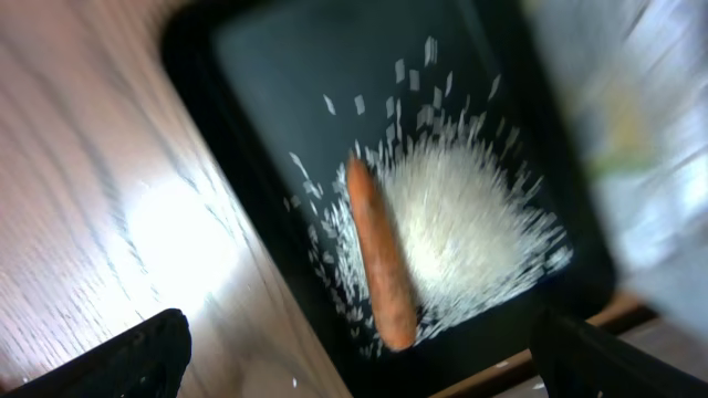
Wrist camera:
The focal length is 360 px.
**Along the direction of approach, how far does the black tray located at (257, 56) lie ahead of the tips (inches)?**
about 6.7 inches

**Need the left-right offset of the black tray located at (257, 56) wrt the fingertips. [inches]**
left: 2.4 inches

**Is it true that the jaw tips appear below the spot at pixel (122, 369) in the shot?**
no

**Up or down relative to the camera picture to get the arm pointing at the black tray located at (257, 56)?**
up

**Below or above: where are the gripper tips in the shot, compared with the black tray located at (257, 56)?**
below

